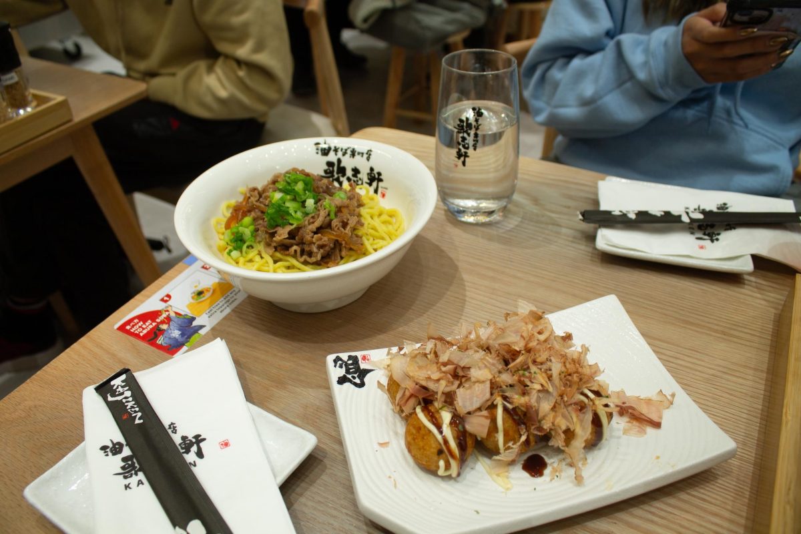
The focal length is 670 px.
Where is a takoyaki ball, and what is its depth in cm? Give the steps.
Pixel: (430, 442)
Endpoints: (405, 432), (472, 449)
Size in pixels = √((472 - 405)² + (449 - 432)²) = 69 px
Physical size ≈ 4.1 cm
Distance = focal length × physical size / size in pixels = 670 × 4.1 / 69 = 39.8 cm
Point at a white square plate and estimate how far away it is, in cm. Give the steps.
Pixel: (678, 260)
Endpoints: (595, 245), (752, 268)
Size in pixels = √((752 - 595)² + (268 - 245)²) = 159 px
Physical size ≈ 12.9 cm
Distance = focal length × physical size / size in pixels = 670 × 12.9 / 159 = 54.4 cm
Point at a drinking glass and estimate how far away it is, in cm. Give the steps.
Pixel: (477, 133)
Endpoints: (476, 221), (479, 51)
Size in pixels = √((479 - 476)² + (221 - 51)²) = 170 px
Physical size ≈ 14.5 cm
Distance = focal length × physical size / size in pixels = 670 × 14.5 / 170 = 57.1 cm
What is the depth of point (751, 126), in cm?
68.9
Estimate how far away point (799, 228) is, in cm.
56.8
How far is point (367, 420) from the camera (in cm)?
42.8
